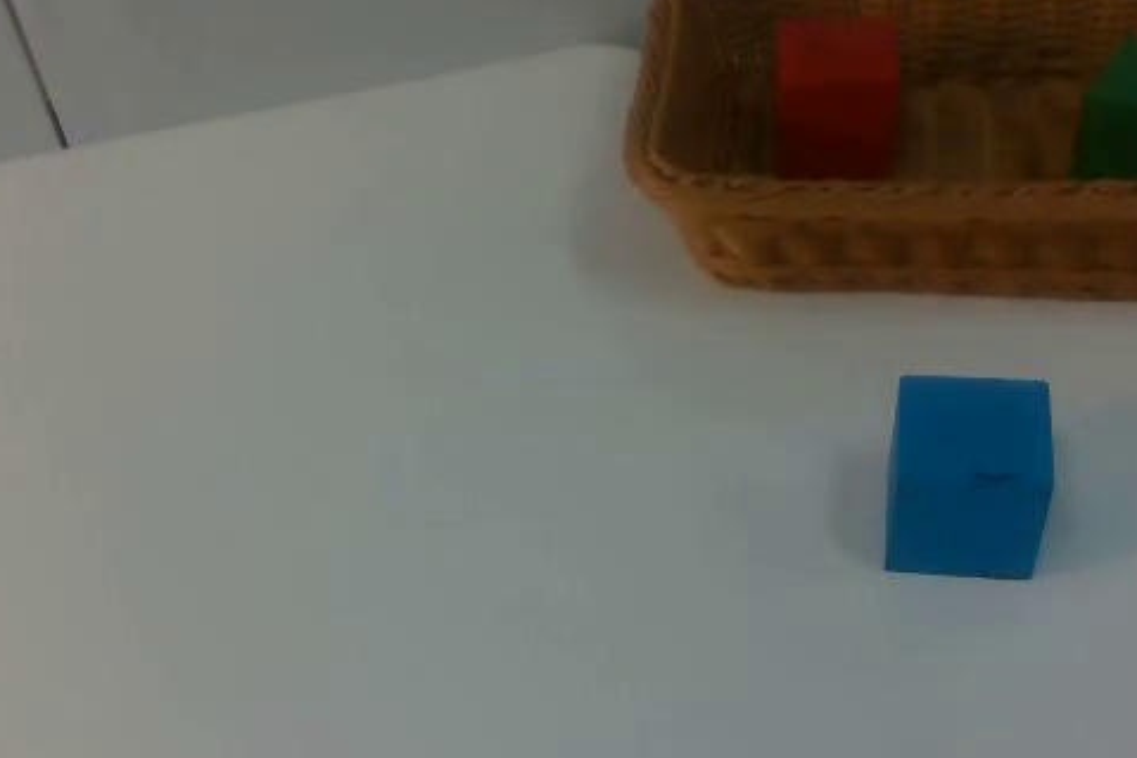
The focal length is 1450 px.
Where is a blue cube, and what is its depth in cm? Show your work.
Position in the image: (969, 476)
Edges: (966, 575), (974, 378)
Apparent size = sqrt((974 - 966)^2 + (575 - 378)^2) = 197 px
True size: about 6.6 cm
Distance = focal length * true size / apparent size = 1450 * 6.6 / 197 = 48.6 cm
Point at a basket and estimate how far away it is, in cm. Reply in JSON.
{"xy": [938, 234], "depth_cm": 55.3}
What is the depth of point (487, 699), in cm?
48.2
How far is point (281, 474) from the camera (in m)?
0.56
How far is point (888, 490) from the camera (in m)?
0.51
